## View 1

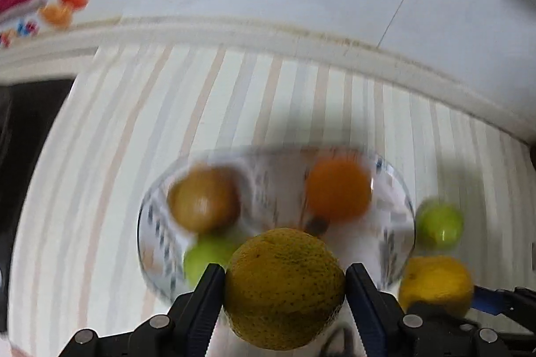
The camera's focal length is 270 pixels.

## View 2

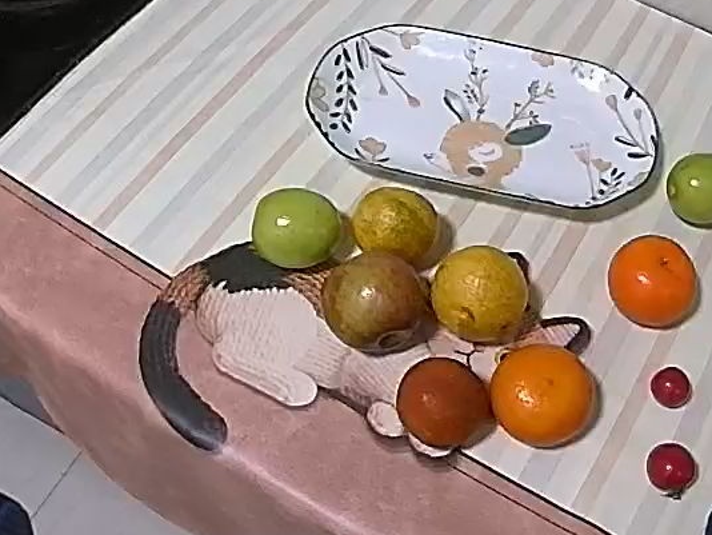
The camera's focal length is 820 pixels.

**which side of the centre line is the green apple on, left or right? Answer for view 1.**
Right

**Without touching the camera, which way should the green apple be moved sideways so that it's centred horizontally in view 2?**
Left

